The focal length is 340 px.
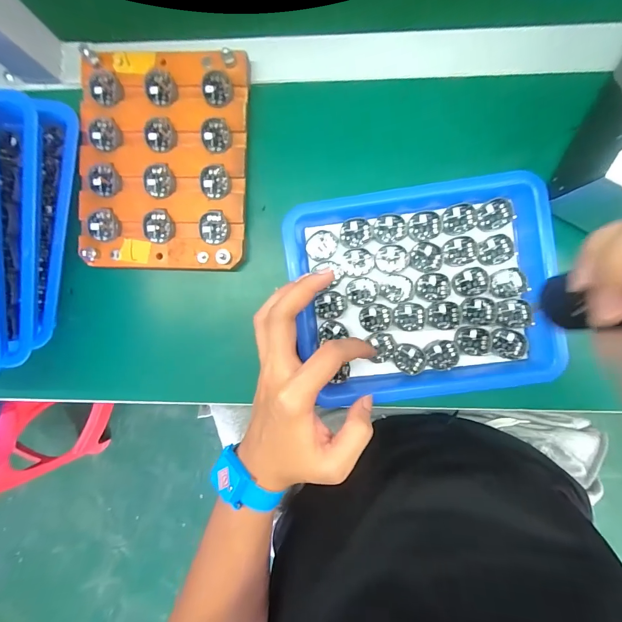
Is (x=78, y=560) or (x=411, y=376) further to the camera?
(x=78, y=560)

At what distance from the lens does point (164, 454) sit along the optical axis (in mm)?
1150

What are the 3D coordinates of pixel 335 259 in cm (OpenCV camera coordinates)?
(2.1, -4.5, 30.1)

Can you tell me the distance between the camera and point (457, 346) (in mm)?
296

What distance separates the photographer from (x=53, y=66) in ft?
1.020

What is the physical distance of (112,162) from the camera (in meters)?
0.303

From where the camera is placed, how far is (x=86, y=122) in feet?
0.990

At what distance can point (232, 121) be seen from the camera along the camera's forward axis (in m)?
0.299

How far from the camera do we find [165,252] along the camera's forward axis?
305 mm

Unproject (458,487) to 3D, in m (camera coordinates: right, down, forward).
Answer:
(0.126, 0.151, 0.295)

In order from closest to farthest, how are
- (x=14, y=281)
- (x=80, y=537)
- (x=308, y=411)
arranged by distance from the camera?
1. (x=308, y=411)
2. (x=14, y=281)
3. (x=80, y=537)

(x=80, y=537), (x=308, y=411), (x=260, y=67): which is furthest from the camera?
(x=80, y=537)

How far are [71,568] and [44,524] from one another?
0.620ft

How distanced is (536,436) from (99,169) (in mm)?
523

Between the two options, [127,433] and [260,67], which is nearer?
[260,67]

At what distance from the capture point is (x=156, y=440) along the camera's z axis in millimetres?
1145

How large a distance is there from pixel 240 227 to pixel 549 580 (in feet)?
1.091

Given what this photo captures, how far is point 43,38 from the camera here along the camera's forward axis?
303mm

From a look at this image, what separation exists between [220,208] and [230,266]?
5.1 cm

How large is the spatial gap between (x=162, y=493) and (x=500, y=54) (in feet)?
4.496

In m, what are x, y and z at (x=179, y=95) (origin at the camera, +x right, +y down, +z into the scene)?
(-0.115, -0.188, 0.302)

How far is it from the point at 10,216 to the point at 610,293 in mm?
397

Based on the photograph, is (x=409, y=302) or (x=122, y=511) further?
(x=122, y=511)
